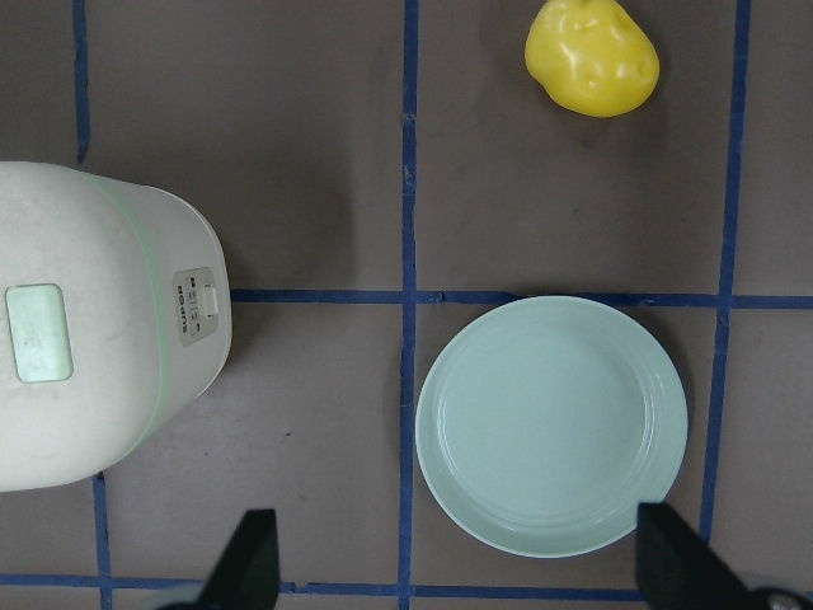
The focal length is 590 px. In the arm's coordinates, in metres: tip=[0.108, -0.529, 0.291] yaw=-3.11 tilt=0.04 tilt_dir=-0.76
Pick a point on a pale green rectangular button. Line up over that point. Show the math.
Pale green rectangular button: at (38, 323)
Where the gripper would land: (438, 361)
Error right in the picture ~ -0.184 m
Error up in the picture ~ 0.047 m
Picture right, in the arm's axes = (cos(yaw), sin(yaw)) = (cos(-3.11), sin(-3.11)) = (-1.000, -0.032)
Picture up, in the arm's axes = (-sin(yaw), cos(yaw)) = (0.032, -1.000)
Move = error right * picture right + error up * picture up = -0.184 * (-1.000, -0.032) + 0.047 * (0.032, -1.000) = (0.186, -0.041) m
Target = tip + move = (0.108, -0.529) + (0.186, -0.041) = (0.294, -0.570) m
Distance to move = sqrt(0.186**2 + (-0.041)**2) = 0.190 m
Lined up already (within 0.02 m)? 0.190 >= 0.02, so no
